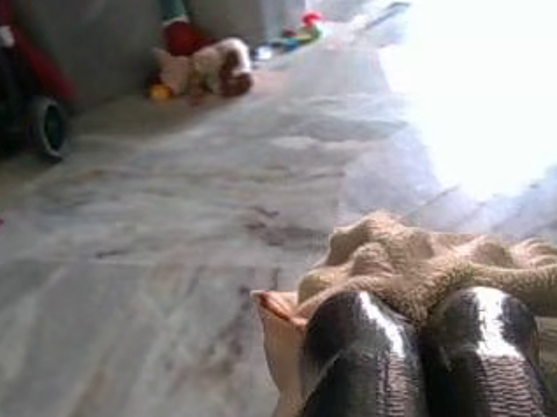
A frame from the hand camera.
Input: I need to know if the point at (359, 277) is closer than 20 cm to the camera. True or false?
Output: true
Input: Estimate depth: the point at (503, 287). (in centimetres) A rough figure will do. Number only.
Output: 11
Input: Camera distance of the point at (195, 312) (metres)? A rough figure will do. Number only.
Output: 1.22
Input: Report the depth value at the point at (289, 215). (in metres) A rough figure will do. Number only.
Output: 1.39
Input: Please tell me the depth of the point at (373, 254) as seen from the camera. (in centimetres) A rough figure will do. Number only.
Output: 12
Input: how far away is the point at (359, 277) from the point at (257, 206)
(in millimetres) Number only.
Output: 1314
